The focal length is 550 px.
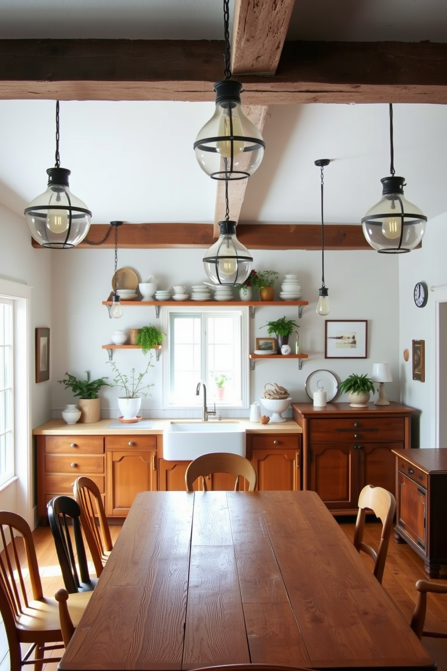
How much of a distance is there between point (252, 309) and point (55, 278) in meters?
1.86

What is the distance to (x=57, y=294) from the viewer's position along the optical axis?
511 centimetres

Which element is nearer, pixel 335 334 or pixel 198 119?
pixel 198 119

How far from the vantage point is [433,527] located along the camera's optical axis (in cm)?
364

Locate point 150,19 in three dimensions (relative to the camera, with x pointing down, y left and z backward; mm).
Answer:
(-1036, 240, -1800)

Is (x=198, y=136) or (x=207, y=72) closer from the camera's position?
(x=198, y=136)

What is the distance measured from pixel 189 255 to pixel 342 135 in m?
2.56

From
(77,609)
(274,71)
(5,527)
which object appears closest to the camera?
(274,71)

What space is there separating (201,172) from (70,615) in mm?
2452

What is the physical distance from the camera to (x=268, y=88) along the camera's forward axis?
6.20 feet

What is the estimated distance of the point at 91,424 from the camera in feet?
15.9

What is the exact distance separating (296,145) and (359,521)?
192 centimetres

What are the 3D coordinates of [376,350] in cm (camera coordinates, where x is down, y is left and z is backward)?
(14, -144, -517)

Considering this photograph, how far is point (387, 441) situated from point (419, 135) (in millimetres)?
2694

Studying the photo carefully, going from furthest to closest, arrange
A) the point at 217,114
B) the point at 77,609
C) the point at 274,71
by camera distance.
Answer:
the point at 77,609, the point at 274,71, the point at 217,114

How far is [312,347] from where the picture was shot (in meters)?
5.17

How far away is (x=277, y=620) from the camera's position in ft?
5.40

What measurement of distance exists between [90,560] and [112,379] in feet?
5.46

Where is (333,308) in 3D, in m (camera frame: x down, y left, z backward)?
(-0.26, -1.03, -5.16)

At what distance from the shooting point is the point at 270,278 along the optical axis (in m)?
5.11

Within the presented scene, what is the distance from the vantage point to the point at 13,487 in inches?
169

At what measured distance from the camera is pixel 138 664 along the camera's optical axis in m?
1.43

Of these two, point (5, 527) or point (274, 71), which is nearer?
point (274, 71)
